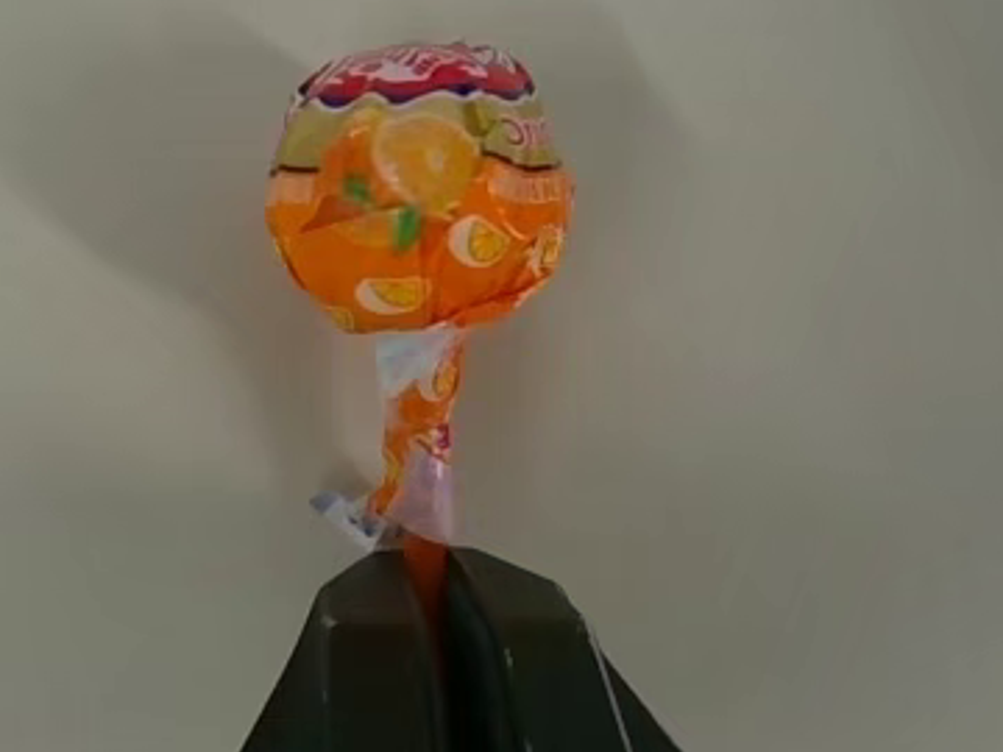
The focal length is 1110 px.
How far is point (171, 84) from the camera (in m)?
0.101
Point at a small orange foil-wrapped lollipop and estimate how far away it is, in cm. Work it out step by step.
Location: (419, 185)
Edges: (335, 320), (561, 240)
Span in pixels = √((561 - 335)² + (320 - 240)²) = 240 px
Actual span ≈ 2.0 cm
Distance from the camera = focal length · actual span / span in pixels = 1110 · 2.0 / 240 = 9.2 cm
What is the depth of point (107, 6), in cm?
9.9
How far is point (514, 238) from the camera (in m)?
0.090
